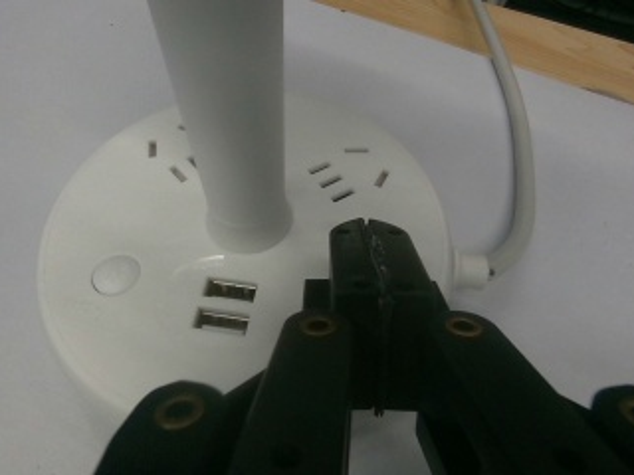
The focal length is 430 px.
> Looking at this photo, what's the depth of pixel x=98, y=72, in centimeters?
about 20.3 cm
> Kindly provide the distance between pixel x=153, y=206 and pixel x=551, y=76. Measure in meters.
about 0.243 m
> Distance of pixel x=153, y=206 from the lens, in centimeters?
about 12.4 cm
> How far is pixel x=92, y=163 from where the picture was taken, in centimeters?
about 13.2 cm
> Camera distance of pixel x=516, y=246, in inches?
about 5.7 in
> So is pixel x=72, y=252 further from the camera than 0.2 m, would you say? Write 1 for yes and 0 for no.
0
